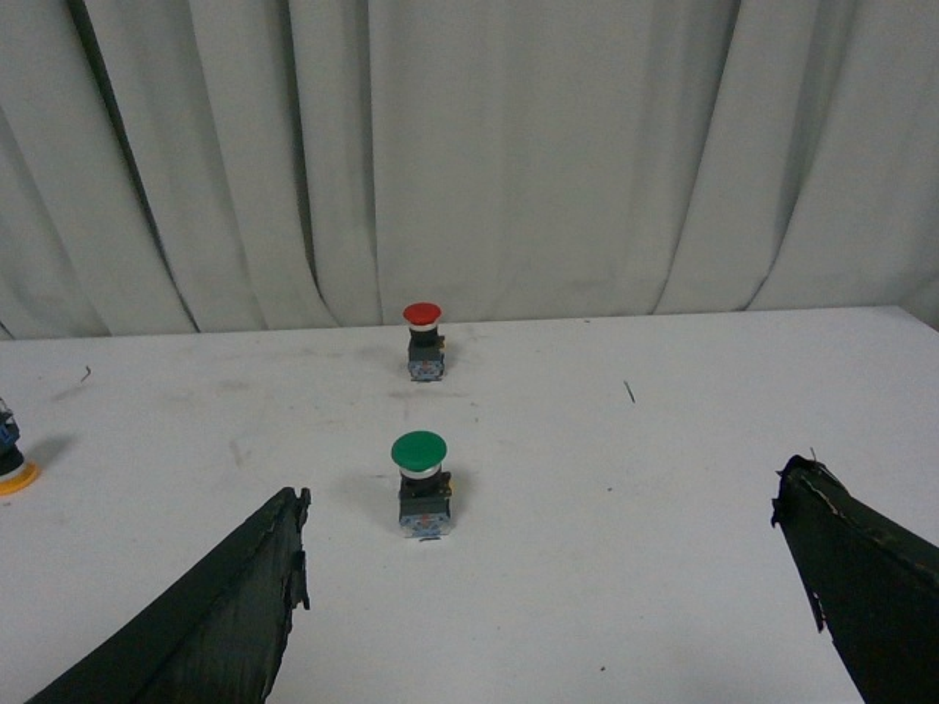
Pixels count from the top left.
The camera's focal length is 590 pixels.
Input: Say which is more distant from the camera: the green-capped button @ (418, 451) or the red-capped button @ (418, 314). Return JSON.
Output: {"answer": "red-capped button"}
Input: width check, the green-capped button @ (418, 451) vs 6 centimeters: is it wider
Return JSON.
Output: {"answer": false}
Input: Compute the norm of the vector from the red-capped button @ (418, 314) to the green-capped button @ (418, 451). [cm] Return JSON.
Output: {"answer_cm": 20.3}
